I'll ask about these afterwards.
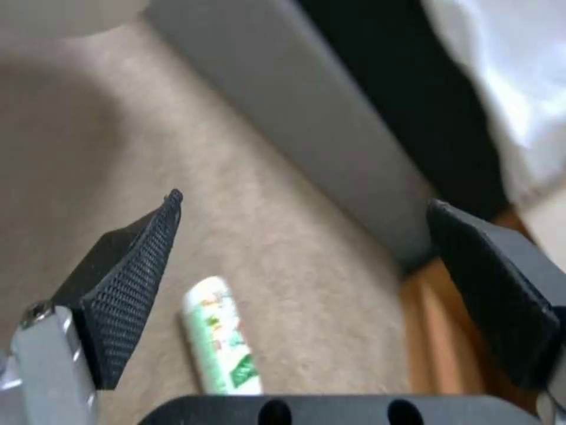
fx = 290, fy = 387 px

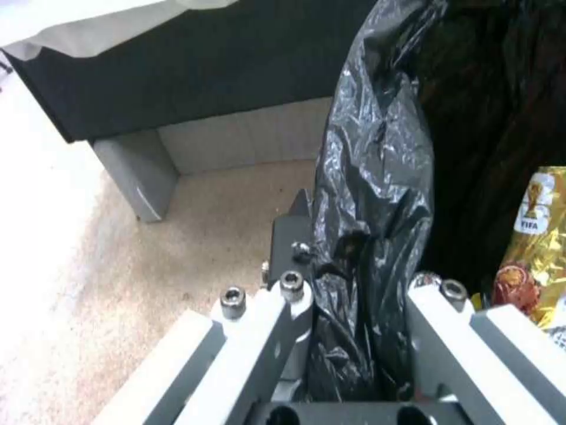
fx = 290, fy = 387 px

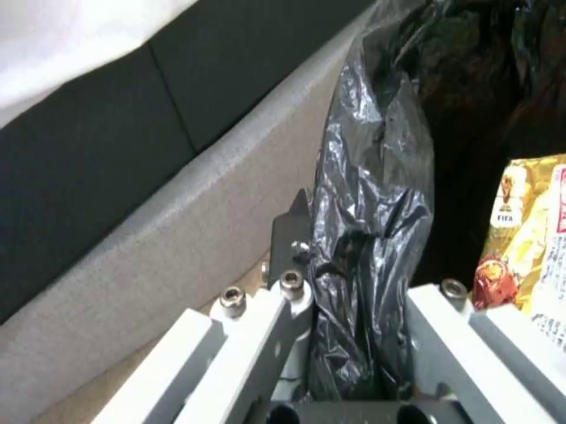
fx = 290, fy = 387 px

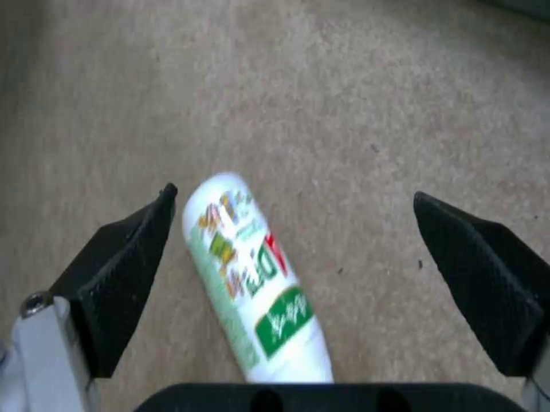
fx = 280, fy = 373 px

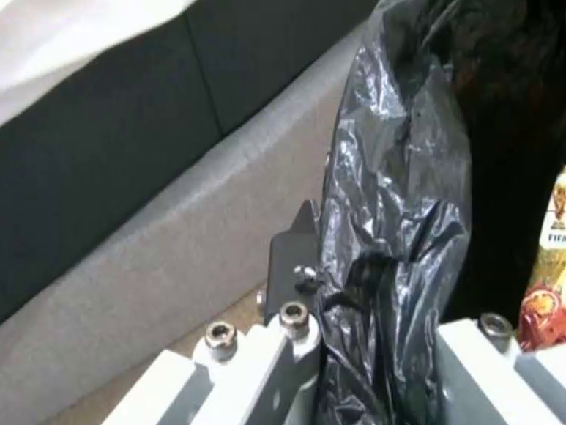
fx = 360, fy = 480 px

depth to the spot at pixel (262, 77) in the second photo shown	0.376 m
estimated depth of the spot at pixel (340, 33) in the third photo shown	0.382 m
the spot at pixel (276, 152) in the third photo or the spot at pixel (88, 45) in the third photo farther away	the spot at pixel (276, 152) in the third photo
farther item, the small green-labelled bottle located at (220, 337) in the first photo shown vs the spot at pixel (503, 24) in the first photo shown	the spot at pixel (503, 24) in the first photo shown
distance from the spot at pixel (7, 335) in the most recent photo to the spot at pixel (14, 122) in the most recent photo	0.163 m
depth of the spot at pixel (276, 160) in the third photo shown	0.354 m
